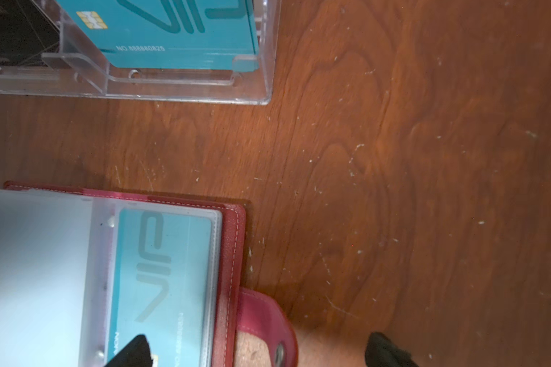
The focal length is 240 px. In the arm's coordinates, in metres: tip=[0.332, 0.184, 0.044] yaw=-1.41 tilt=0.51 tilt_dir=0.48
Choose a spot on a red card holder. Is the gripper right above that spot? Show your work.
Red card holder: at (249, 311)
Spot straight below the gripper: (264, 320)
Gap right in the picture ≈ -0.010 m
Gap up in the picture ≈ 0.001 m
Picture right, in the arm's axes = (cos(yaw), sin(yaw)) = (cos(-1.41), sin(-1.41)) = (0.160, -0.987)
Picture up, in the arm's axes = (-sin(yaw), cos(yaw)) = (0.987, 0.160)
Move = gap right · picture right + gap up · picture up = -0.010 · (0.160, -0.987) + 0.001 · (0.987, 0.160) = (-0.001, 0.010) m
Target = tip + move = (0.332, 0.184) + (-0.001, 0.010) = (0.331, 0.194) m
Length of the move = √((-0.001)² + 0.010²) = 0.010 m
Lined up (within 0.02 m)? 0.010 < 0.02, so yes
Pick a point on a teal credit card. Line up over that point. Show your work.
Teal credit card: at (164, 243)
Spot straight below the gripper: (264, 320)
Gap right in the picture ≈ -0.054 m
Gap up in the picture ≈ 0.034 m
Picture right, in the arm's axes = (cos(yaw), sin(yaw)) = (cos(-1.41), sin(-1.41)) = (0.160, -0.987)
Picture up, in the arm's axes = (-sin(yaw), cos(yaw)) = (0.987, 0.160)
Move = gap right · picture right + gap up · picture up = -0.054 · (0.160, -0.987) + 0.034 · (0.987, 0.160) = (0.025, 0.059) m
Target = tip + move = (0.332, 0.184) + (0.025, 0.059) = (0.357, 0.243) m
Length of the move = √(0.025² + 0.059²) = 0.064 m
Lined up to begin with (within 0.02 m)? 0.064 ≥ 0.02, so no
